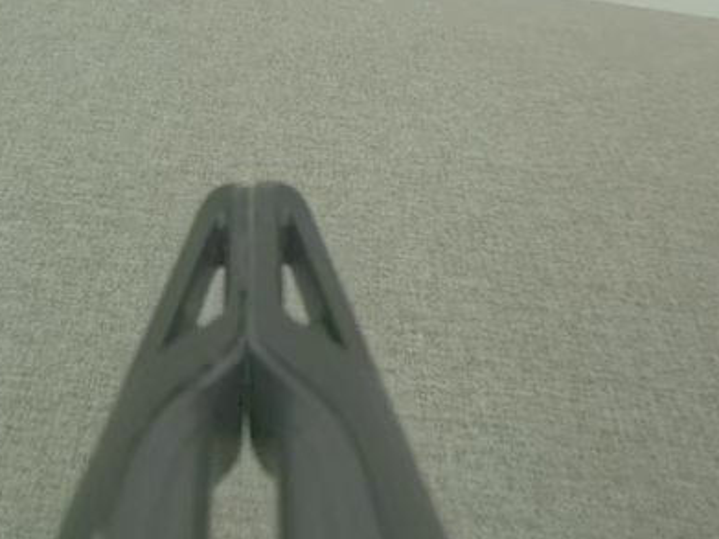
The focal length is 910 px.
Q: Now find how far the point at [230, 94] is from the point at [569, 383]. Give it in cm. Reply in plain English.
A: 14.5cm
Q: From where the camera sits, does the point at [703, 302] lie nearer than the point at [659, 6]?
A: Yes.
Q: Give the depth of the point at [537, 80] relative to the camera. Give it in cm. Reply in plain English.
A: 35.3cm or so.
